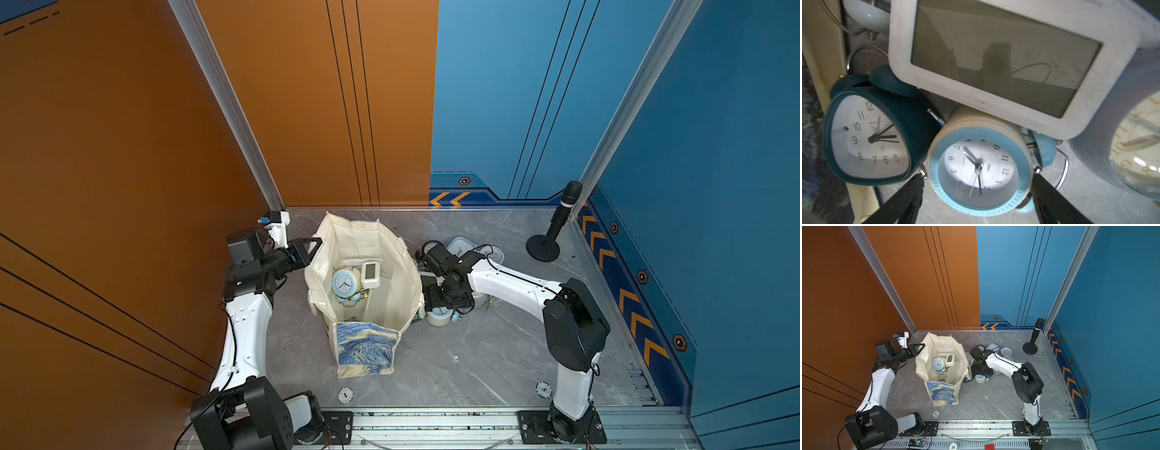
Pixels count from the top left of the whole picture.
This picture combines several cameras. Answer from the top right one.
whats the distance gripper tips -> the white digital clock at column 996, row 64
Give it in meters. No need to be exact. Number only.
0.08
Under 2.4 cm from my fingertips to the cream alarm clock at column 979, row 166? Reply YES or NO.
YES
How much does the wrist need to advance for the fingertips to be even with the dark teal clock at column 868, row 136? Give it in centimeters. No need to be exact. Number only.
3
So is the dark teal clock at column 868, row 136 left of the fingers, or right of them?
left
